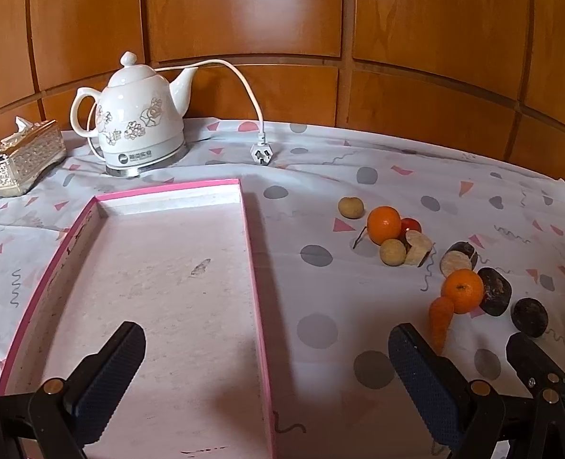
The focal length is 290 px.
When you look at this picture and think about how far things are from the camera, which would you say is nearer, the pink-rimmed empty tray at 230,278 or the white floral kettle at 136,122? the pink-rimmed empty tray
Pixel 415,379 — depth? 7.9 centimeters
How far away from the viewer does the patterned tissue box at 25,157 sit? 38.6 centimeters
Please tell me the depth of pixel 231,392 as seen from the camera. 16.2 centimeters
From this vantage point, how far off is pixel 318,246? 28.4 centimeters
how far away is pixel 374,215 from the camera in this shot 28.8 centimeters
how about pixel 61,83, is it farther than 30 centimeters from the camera yes
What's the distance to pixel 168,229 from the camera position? 29.5 centimeters
